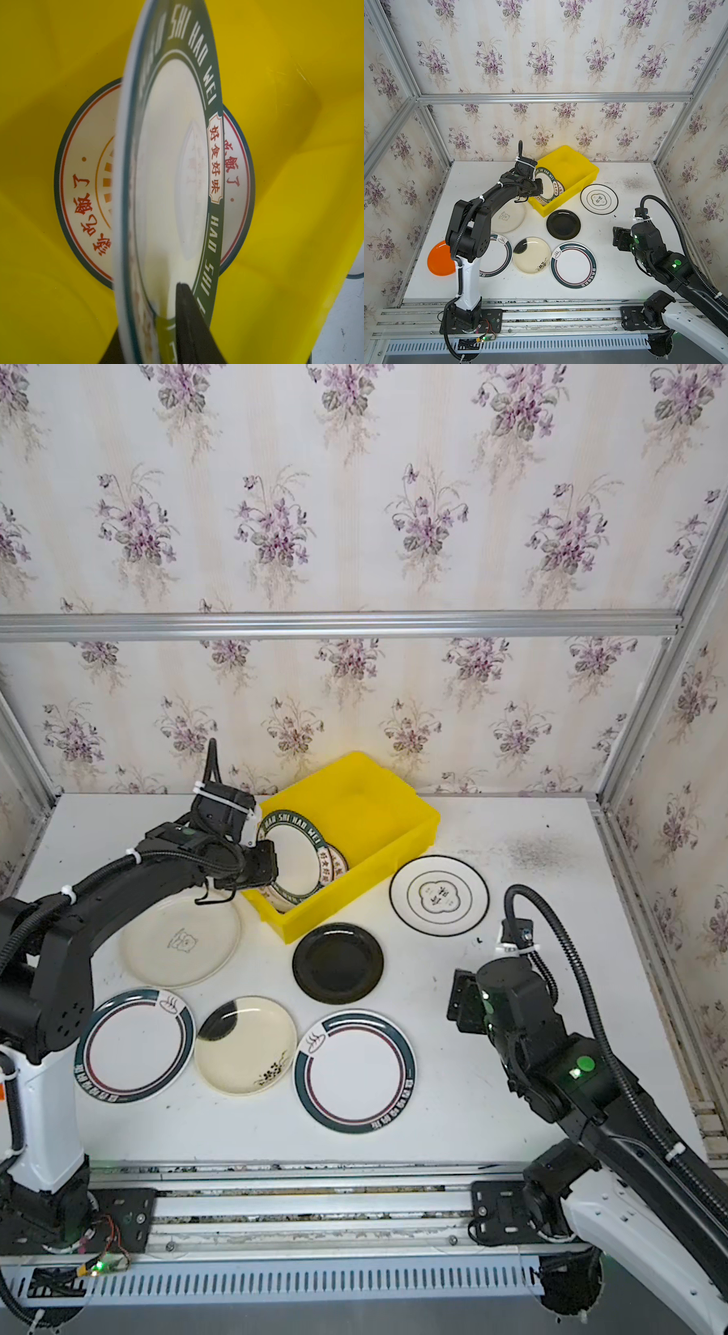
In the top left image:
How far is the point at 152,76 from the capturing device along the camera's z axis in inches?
2.78

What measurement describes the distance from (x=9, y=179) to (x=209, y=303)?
0.169m

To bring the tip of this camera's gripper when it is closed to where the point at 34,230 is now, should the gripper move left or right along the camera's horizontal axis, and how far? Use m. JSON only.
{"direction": "left", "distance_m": 0.103}

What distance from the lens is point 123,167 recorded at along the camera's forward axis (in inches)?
1.89

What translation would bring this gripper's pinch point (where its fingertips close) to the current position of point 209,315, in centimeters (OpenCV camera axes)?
(2.9, 3.9, 5.5)

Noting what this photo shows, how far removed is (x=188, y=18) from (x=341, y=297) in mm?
360

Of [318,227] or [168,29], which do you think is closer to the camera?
[168,29]

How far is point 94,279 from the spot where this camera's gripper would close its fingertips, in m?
0.098

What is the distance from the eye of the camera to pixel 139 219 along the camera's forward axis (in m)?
0.070

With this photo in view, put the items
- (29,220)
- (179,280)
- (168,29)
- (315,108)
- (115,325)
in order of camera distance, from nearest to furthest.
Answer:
(168,29)
(179,280)
(29,220)
(115,325)
(315,108)

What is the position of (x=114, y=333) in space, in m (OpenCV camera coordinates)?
(-0.022, 0.046, 0.065)

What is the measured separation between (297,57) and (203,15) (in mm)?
221

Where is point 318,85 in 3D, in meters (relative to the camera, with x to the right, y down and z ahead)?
(0.172, -0.116, 0.278)

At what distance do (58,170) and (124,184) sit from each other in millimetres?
121

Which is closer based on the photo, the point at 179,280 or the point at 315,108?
the point at 179,280

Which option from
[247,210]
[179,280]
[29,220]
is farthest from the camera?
[247,210]

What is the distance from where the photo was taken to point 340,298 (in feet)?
0.965

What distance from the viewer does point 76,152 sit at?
145 millimetres

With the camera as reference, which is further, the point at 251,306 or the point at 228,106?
the point at 228,106

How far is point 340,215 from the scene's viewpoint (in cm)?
15.6

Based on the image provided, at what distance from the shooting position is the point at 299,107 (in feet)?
0.899

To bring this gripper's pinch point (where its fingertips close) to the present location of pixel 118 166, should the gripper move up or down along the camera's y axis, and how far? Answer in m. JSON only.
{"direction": "up", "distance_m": 0.053}

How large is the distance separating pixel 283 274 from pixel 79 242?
0.148m

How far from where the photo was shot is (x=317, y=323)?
128mm

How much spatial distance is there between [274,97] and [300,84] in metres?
0.048

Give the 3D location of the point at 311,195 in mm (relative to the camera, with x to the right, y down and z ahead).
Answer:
(109, 11, 187)

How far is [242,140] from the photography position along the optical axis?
0.690 feet
